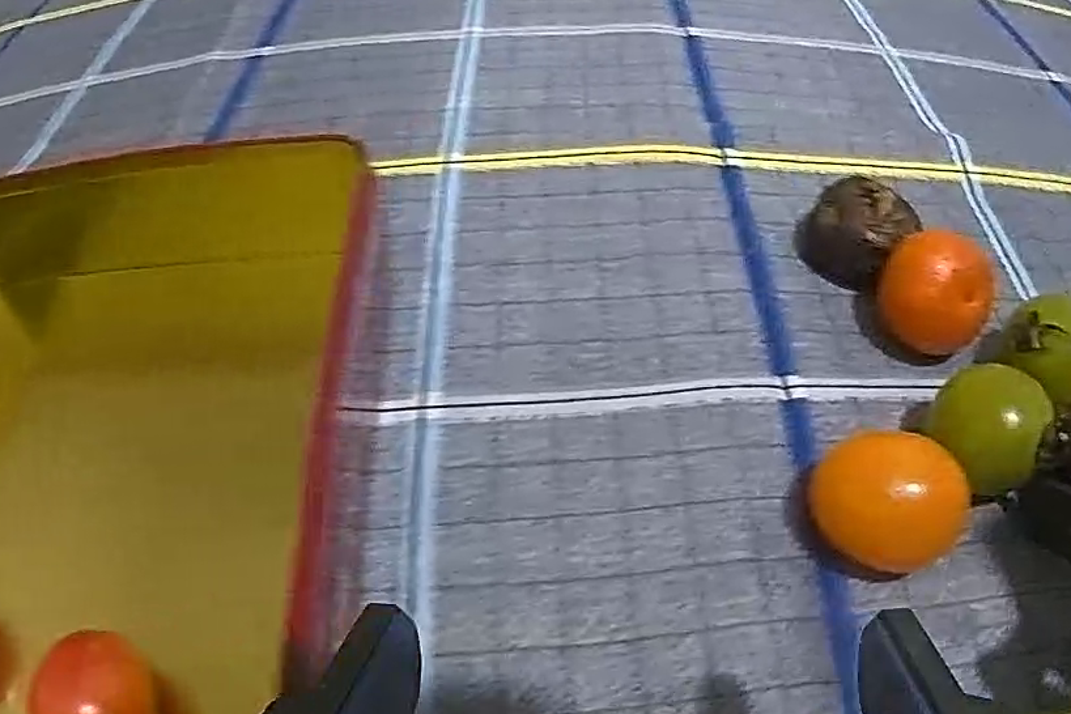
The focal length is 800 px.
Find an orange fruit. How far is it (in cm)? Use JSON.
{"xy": [889, 498], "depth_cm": 17.7}
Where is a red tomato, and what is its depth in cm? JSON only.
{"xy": [90, 693], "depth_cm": 13.2}
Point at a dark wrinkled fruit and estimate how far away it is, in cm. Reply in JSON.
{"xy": [853, 226], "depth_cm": 24.4}
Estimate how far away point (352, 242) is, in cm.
18.3
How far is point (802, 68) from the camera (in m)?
0.342
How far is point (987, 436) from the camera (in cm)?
18.9
